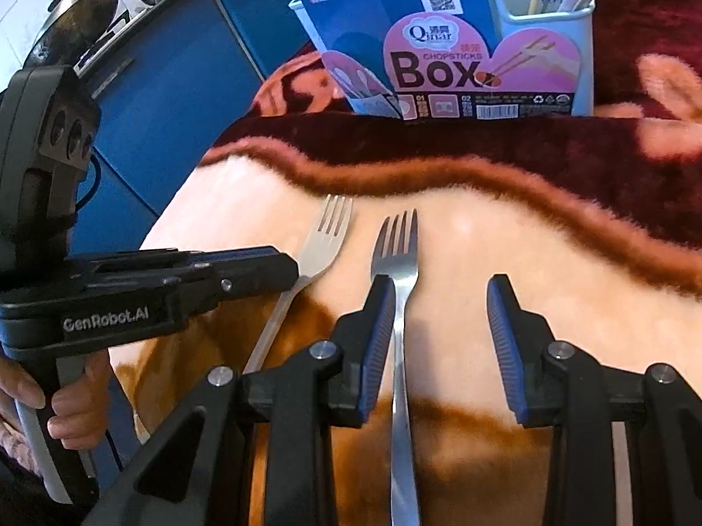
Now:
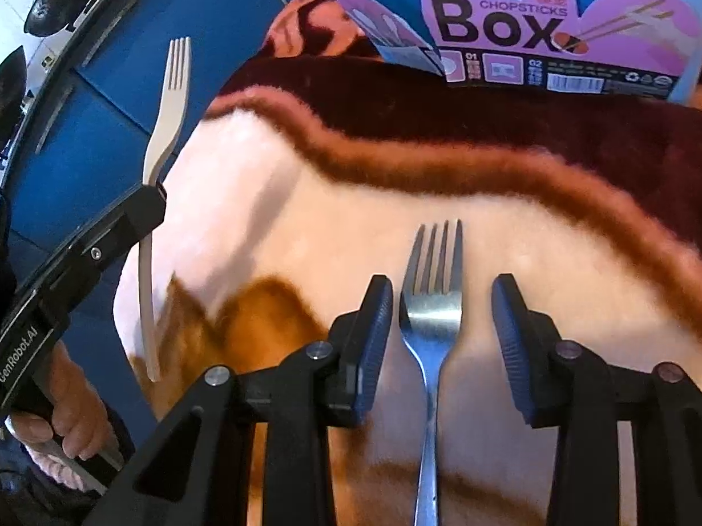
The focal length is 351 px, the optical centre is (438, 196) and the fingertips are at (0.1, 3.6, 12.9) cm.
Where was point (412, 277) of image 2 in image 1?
[379, 250]
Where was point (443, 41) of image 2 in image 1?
[400, 87]
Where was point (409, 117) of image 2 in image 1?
[376, 147]
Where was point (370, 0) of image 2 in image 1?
[348, 58]
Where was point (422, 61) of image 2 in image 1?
[385, 107]
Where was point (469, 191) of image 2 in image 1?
[421, 188]
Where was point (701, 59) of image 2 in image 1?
[591, 78]
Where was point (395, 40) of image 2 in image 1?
[365, 91]
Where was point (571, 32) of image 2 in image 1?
[486, 70]
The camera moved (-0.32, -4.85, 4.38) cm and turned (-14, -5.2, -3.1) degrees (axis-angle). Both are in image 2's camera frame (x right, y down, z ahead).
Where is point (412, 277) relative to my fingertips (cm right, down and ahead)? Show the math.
Same point in image 1: (379, 250)
Lens distortion: small
Without the rotation = (379, 250) rotated by (14, 5.2, 3.1) degrees = (411, 161)
Parallax in y = 161 - 277 = -116 px
Pixels from centre = 161 - 196 = -35 px
Depth = (focal length * move down - pixels from centre * move ahead) / parallax = (351 * (-4.85) - (-35) * 4.38) / (-116) = (-1702.35 - (-153.3)) / (-116) = -1549.05 / (-116) = 13.4 cm
Right of the camera = (x - centre x) * depth / focal length = (412 - 438) * 13.4 / 351 = -1.0 cm
Down from the camera = (y - centre y) * depth / focal length = (277 - 196) * 13.4 / 351 = 3.1 cm
Offset = (right, down, depth) - fingertips = (-1.0, 3.1, 13.4) - (0.1, 3.6, 12.9) = (-1.1, -0.5, 0.5) cm
If I closed now, would that point be between the fingertips? maybe
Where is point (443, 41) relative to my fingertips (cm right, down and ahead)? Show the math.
Same point in image 1: (400, 87)
Lens distortion: too large to triangulate
Estimated depth ~ 14.7 cm
Right of the camera ~ 0.2 cm
Down from the camera ~ -7.0 cm
Offset = (right, down, depth) - fingertips = (0.2, -7.0, 14.7) - (0.1, 3.6, 12.9) = (0.1, -10.6, 1.8) cm
If I closed now, would that point be between the fingertips? no
